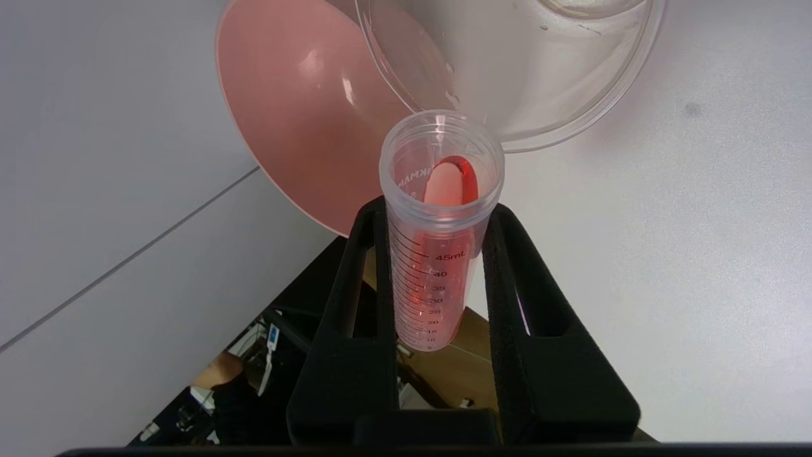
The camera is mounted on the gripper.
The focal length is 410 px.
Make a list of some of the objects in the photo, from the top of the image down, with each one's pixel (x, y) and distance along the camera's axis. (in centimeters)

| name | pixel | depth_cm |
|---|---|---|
| clear glass bowl | [537, 73] | 21.4 |
| pink bowl | [302, 86] | 27.3 |

